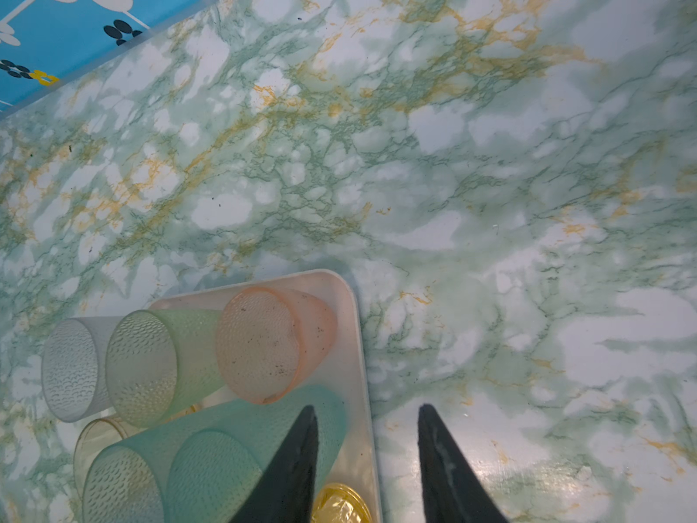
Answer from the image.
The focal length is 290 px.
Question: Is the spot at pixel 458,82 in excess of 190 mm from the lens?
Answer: yes

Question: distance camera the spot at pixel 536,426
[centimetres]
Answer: Looks like 20.8 cm.

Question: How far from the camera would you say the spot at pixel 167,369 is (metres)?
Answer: About 0.211 m from the camera.

